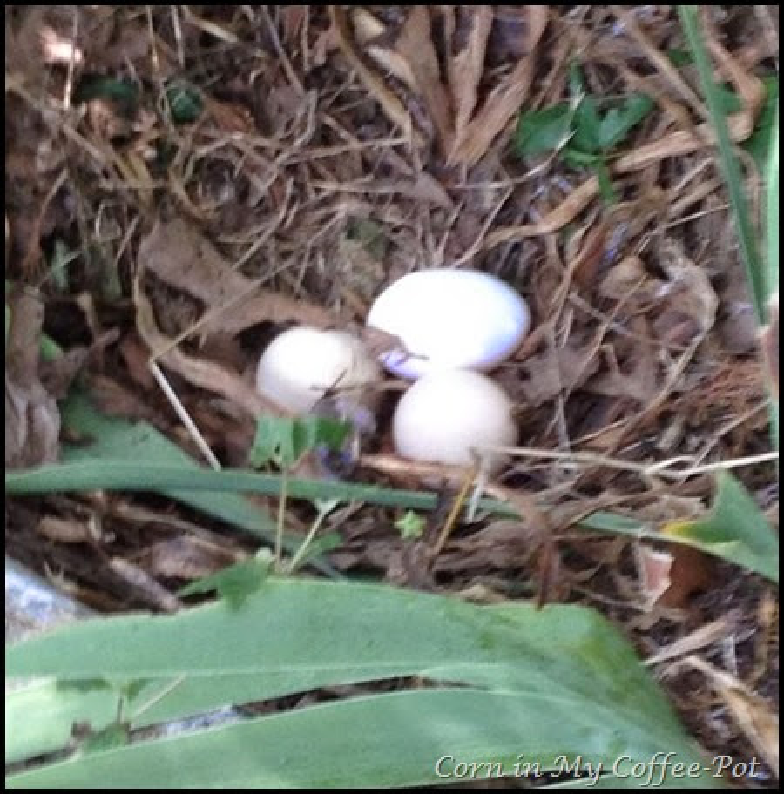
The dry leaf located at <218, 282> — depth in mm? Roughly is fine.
697 millimetres
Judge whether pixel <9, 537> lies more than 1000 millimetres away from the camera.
no
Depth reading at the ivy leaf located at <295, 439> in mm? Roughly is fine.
600 millimetres
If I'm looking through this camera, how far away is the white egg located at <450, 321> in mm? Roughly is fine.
653 millimetres
